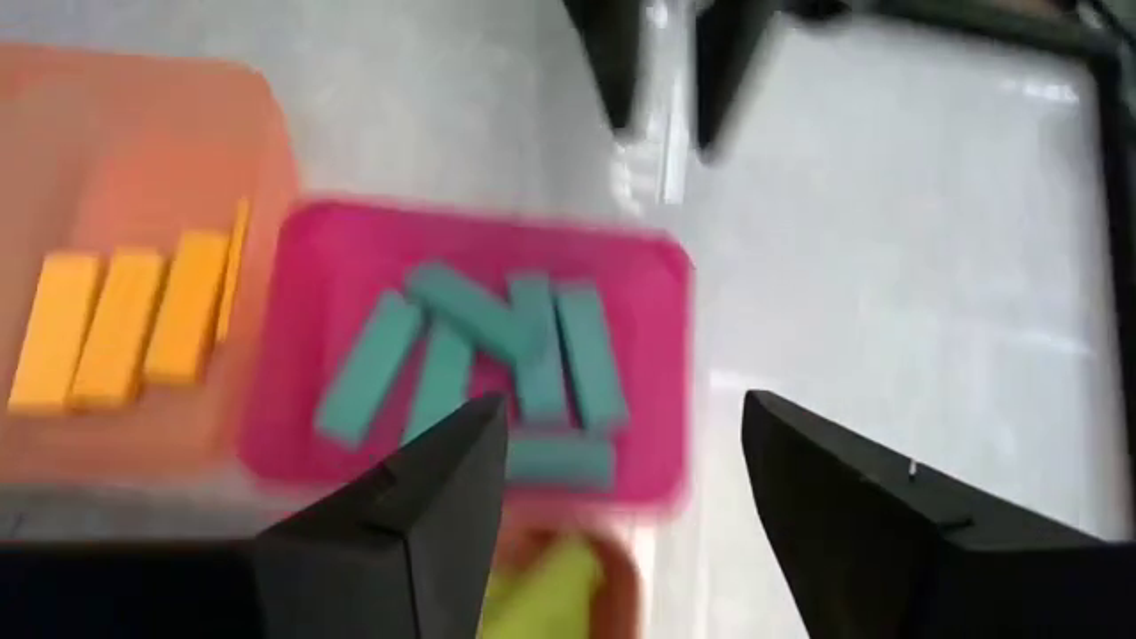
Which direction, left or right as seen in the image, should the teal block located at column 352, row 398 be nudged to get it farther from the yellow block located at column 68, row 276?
Right.
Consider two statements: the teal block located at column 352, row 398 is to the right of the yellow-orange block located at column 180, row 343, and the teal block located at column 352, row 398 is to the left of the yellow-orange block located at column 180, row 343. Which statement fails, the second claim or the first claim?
The second claim.
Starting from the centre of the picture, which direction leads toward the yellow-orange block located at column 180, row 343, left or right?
Left.
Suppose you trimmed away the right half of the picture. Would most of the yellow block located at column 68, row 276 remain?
Yes.
